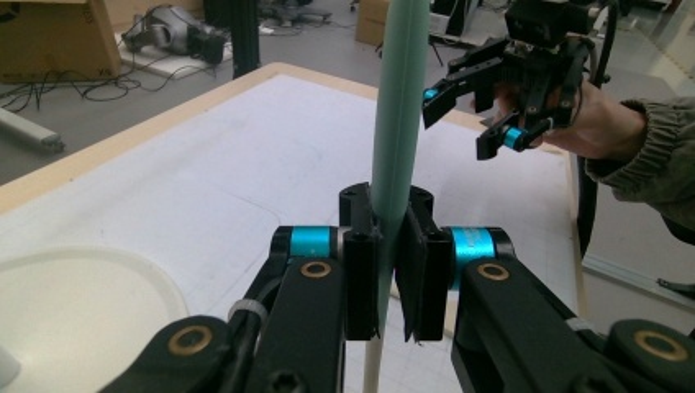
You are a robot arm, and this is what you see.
From the viewpoint of this photo, pixel column 502, row 61 is 30.1 cm away.
Seen from the camera, of the spatula at column 399, row 123 and pixel column 104, row 69 the further one is pixel column 104, row 69.
As for pixel column 392, row 154 and pixel column 625, row 46, the farther away is pixel column 625, row 46.
